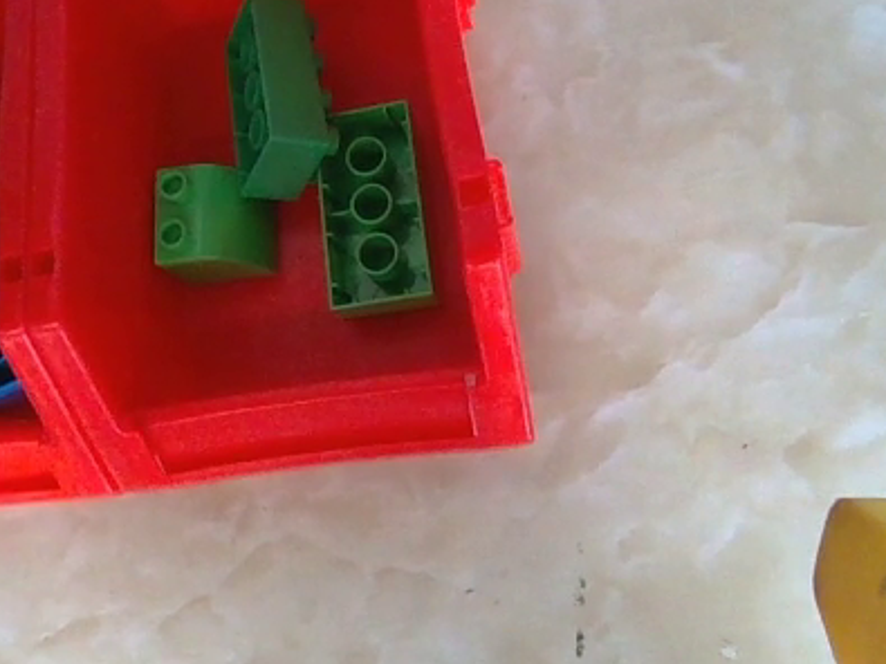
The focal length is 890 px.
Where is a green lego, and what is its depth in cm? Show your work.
Location: (211, 229)
Edge pixels: (155, 223), (274, 223)
Apparent size = 274 - 155 = 119 px
Physical size ≈ 3.9 cm
Depth = focal length * physical size / apparent size = 890 * 3.9 / 119 = 29.2 cm
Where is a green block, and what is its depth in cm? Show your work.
Location: (373, 211)
Edge pixels: (320, 216), (420, 203)
Apparent size = sqrt((420 - 320)^2 + (216 - 203)^2) = 101 px
Physical size ≈ 3.1 cm
Depth = focal length * physical size / apparent size = 890 * 3.1 / 101 = 27.3 cm
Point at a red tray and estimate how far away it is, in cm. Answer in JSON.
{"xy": [39, 32], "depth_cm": 24.9}
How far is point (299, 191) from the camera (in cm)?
28.4
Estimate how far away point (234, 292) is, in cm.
29.5
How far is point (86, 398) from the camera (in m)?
0.234
